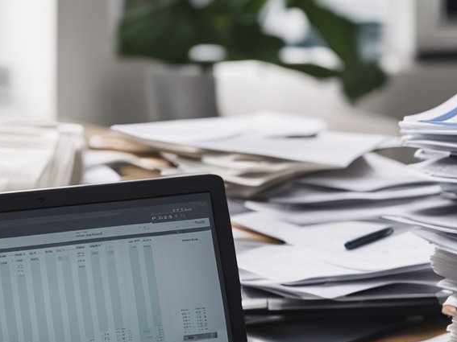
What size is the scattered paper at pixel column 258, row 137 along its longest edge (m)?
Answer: 0.29 meters
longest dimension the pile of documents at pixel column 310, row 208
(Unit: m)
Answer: 0.37 meters
